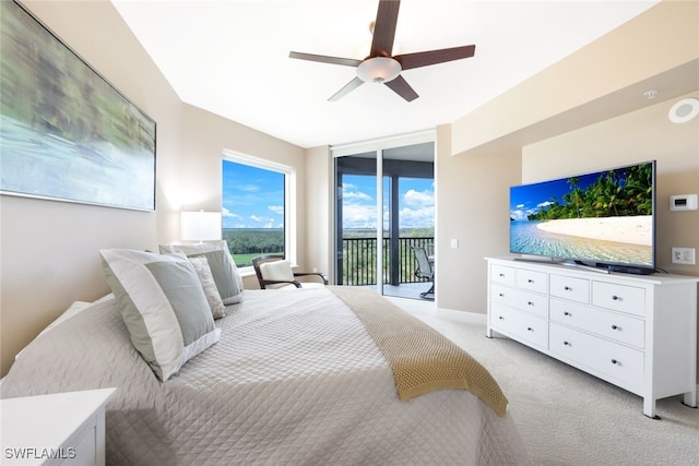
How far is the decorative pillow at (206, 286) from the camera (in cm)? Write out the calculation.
Edges: (196, 256), (222, 317)
Physical size ≈ 40.4 cm
Apparent size = √((222 - 196)² + (317 - 256)²) = 66 px
Focal length ≈ 290 px
Depth = focal length × physical size / apparent size = 290 × 40.4 / 66 = 177.5 cm
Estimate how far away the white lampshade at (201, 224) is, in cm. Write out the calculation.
Edges: (180, 226), (221, 226)
Physical size ≈ 39.1 cm
Apparent size = 221 - 180 = 41 px
Depth = focal length × physical size / apparent size = 290 × 39.1 / 41 = 276.6 cm
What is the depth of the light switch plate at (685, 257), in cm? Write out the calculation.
Edges: (671, 256), (696, 256)
Physical size ≈ 17.5 cm
Apparent size = 696 - 671 = 25 px
Depth = focal length × physical size / apparent size = 290 × 17.5 / 25 = 203.0 cm
